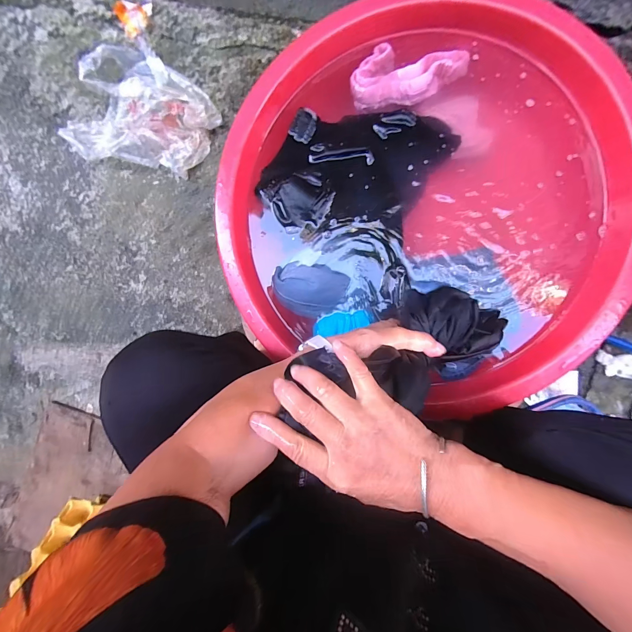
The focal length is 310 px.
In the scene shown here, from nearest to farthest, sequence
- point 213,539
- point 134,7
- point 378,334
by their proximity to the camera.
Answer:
point 213,539, point 378,334, point 134,7

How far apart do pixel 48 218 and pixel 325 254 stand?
703 mm

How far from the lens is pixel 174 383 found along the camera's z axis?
361mm

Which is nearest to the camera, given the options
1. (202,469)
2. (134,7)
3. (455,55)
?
(202,469)

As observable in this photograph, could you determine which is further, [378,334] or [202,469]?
[378,334]

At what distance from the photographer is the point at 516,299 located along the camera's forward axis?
534 mm

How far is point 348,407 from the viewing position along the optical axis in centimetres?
26.0

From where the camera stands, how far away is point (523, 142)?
519 millimetres

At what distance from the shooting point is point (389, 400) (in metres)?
0.27

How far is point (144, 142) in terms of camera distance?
2.267 ft

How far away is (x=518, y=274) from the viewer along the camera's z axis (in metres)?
0.53

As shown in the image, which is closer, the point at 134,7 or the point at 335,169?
the point at 335,169

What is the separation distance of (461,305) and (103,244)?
0.79 metres

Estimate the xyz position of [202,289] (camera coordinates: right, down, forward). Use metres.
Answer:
(-0.264, -0.063, 0.728)

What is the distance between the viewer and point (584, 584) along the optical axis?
0.20 m

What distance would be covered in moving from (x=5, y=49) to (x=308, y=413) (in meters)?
1.15

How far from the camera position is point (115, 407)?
30.5cm

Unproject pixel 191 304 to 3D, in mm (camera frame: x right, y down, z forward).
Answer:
(-293, -28, 732)

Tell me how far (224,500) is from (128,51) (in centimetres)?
94.0

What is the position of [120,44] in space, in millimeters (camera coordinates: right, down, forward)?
(-436, -607, 697)

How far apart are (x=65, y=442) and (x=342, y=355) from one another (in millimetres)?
809

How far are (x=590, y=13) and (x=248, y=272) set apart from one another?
0.92 meters
